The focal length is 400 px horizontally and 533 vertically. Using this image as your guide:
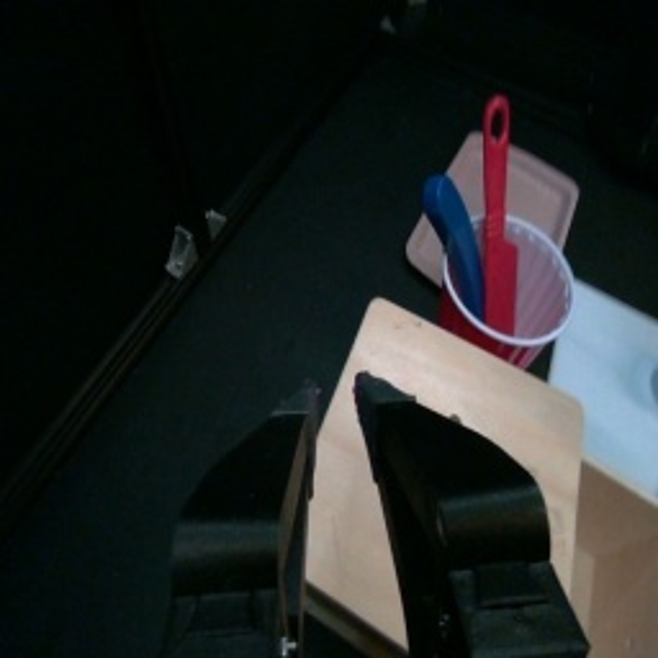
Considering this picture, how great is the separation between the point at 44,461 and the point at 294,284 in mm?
284

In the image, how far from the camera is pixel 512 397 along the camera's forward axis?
26.9cm

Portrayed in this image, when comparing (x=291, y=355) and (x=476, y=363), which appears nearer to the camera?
(x=476, y=363)

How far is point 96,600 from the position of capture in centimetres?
33.8

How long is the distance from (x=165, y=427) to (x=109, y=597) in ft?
0.387

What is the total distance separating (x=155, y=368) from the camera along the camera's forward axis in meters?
0.430

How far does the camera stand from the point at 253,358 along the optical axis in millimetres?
433

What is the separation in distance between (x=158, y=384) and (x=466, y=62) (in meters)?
0.623

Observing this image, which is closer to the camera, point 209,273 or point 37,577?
point 37,577

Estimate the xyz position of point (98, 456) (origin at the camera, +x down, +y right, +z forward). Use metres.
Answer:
(0.092, -0.225, 0.390)

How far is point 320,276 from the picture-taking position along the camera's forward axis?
18.92 inches

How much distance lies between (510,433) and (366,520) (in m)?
0.104

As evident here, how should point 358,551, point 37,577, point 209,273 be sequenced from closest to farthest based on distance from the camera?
point 358,551
point 37,577
point 209,273

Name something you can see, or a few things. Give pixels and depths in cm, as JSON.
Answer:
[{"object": "pale wooden box", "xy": [474, 386], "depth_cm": 27.3}]

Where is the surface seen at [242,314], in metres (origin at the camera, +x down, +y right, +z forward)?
(-0.013, -0.098, 0.457)

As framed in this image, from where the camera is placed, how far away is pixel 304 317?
0.455 metres

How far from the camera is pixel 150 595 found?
339 mm

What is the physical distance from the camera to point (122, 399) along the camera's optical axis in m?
0.416
